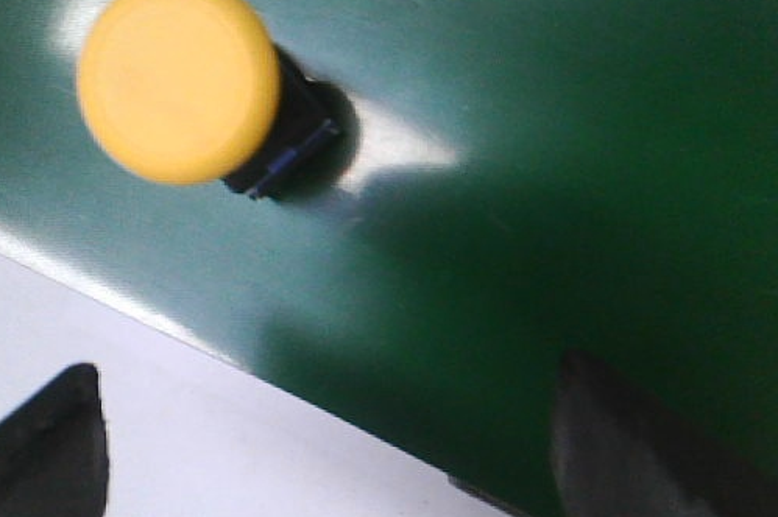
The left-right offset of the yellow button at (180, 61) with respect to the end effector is 2.9 centimeters to the left.
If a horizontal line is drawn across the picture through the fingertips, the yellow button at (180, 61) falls above it.
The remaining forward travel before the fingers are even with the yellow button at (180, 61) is 3.9 centimeters.
